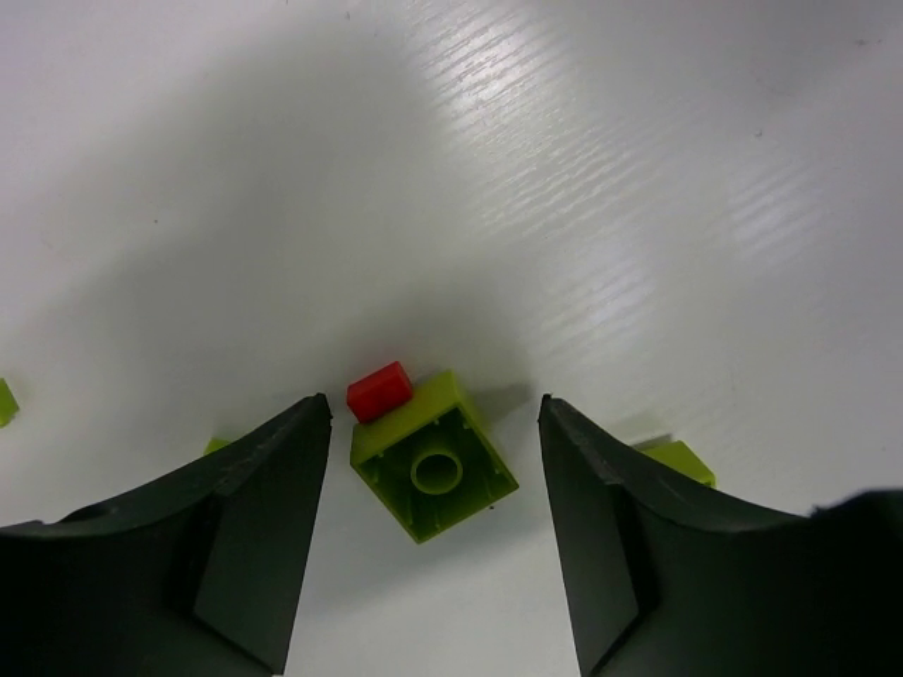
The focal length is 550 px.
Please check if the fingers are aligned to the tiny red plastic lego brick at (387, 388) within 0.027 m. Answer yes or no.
Yes

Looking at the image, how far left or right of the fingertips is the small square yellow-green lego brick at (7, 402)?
0.108 m to the left

